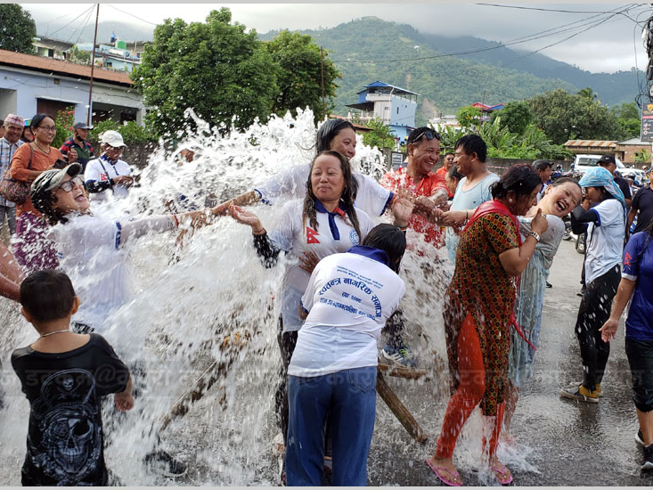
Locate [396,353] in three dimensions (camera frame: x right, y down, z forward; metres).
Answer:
(0.65, 1.01, 5.77)

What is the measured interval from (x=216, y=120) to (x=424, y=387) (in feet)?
82.0

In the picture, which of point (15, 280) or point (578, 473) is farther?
point (578, 473)

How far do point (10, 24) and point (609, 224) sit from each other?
62.1 meters

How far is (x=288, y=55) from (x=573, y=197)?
39.9 metres

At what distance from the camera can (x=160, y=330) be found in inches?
168

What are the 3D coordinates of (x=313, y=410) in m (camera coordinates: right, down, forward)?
(-0.06, 0.77, 2.86)

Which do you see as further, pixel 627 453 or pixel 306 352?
pixel 627 453

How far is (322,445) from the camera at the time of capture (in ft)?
9.55

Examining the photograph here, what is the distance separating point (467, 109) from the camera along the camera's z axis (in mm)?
44463

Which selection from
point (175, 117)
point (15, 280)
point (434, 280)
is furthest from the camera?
point (175, 117)

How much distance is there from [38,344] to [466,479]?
2580 mm

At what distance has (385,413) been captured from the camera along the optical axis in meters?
4.61

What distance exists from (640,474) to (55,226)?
3.80 m

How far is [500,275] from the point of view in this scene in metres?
3.71

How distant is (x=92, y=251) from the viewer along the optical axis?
323 cm

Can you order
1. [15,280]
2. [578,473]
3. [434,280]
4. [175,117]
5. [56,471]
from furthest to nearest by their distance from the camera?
[175,117], [434,280], [578,473], [15,280], [56,471]

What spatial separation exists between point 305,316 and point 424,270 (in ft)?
6.33

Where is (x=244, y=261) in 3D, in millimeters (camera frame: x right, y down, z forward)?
(-605, 121, 4535)

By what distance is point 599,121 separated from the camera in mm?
75319

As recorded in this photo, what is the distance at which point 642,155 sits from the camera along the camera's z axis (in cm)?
5923

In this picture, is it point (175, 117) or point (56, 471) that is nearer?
point (56, 471)

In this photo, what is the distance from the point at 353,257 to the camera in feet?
9.86
